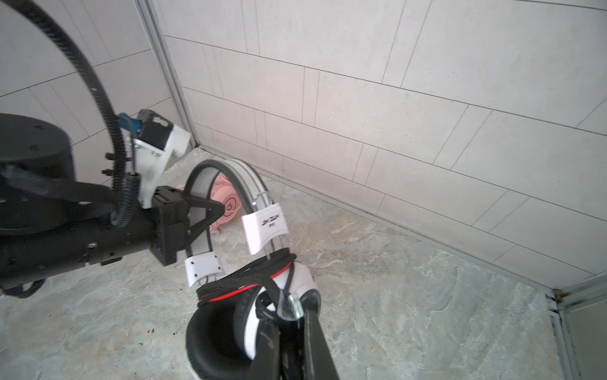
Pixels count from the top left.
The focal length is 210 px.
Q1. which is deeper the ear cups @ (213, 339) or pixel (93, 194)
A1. ear cups @ (213, 339)

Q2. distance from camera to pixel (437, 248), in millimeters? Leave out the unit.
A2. 575

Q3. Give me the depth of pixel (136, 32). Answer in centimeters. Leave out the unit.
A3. 58.9

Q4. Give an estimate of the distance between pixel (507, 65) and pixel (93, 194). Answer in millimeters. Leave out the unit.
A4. 562

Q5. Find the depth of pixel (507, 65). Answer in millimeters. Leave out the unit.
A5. 336

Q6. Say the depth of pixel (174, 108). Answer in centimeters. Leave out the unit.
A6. 75.5

